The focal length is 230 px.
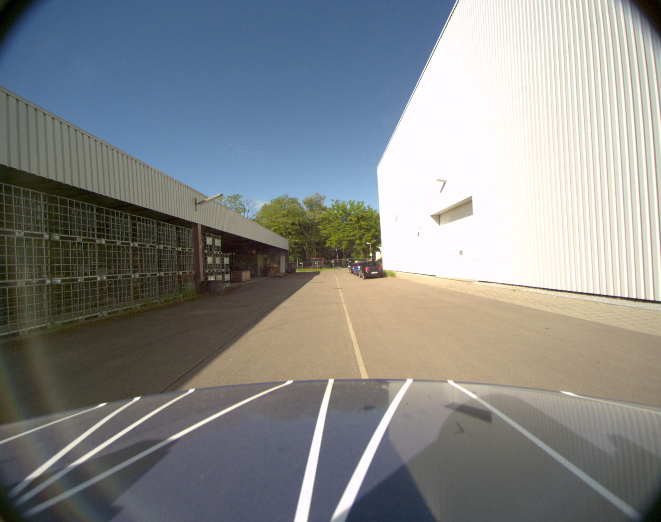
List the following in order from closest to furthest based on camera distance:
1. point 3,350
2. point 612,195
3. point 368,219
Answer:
point 3,350 → point 612,195 → point 368,219

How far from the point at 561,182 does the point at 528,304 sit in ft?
12.7

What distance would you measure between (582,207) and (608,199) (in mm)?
615

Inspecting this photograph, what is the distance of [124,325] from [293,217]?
48629 mm

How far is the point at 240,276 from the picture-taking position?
67.4ft

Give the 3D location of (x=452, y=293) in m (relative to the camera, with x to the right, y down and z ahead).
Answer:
(5.15, 1.27, 9.92)

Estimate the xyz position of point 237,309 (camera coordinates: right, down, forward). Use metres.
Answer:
(-3.59, 1.73, 8.81)

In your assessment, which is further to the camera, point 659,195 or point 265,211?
point 265,211

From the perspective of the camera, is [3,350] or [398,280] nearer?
[3,350]

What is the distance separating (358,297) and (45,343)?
31.7 ft

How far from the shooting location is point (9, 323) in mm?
5148

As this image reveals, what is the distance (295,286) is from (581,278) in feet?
45.6

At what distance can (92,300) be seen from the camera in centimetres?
709

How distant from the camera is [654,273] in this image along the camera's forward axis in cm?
512

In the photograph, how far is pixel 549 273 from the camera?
25.0 feet

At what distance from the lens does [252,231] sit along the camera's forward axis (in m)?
21.2

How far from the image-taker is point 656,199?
504 centimetres

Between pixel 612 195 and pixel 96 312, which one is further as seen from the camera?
pixel 96 312

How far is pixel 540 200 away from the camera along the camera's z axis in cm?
779

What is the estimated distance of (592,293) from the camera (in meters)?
6.38

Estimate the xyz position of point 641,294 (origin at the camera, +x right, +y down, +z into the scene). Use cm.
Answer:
(717, 71, 538)

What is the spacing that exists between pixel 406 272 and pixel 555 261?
49.1 feet

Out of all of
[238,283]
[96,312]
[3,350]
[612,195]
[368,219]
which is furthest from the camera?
[368,219]
